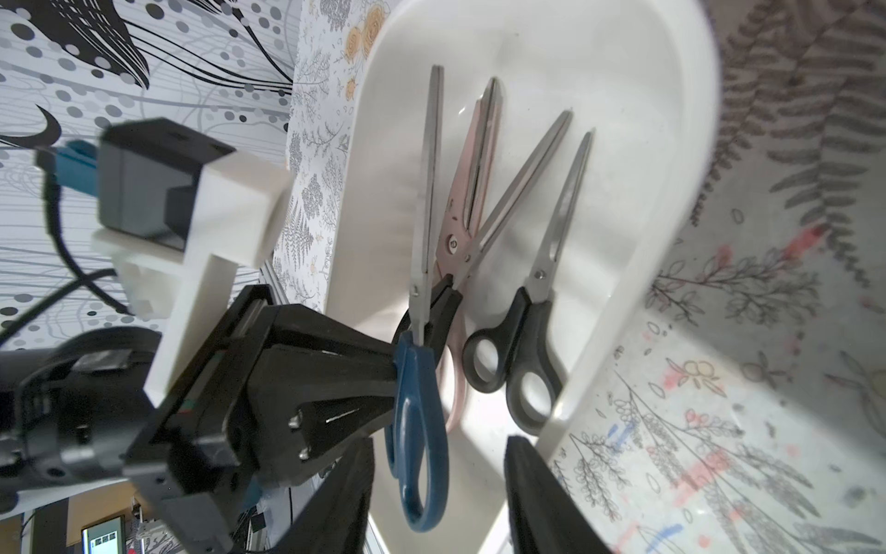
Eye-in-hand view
approach-axis distance from the jaw tips to the blue scissors seen at (416, 433) = 0.9 in
the black-handled scissors seen at (518, 339) distance from fingertips = 3.3 in
the blue scissors seen at (416, 433) left/right from fingers = left: 0.4 in
